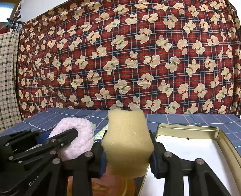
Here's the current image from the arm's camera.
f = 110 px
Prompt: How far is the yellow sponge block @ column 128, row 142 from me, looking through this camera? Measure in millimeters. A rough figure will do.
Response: 79 mm.

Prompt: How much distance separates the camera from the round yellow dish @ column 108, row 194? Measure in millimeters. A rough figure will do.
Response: 94 mm.

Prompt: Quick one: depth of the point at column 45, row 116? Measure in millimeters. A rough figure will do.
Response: 490 mm.

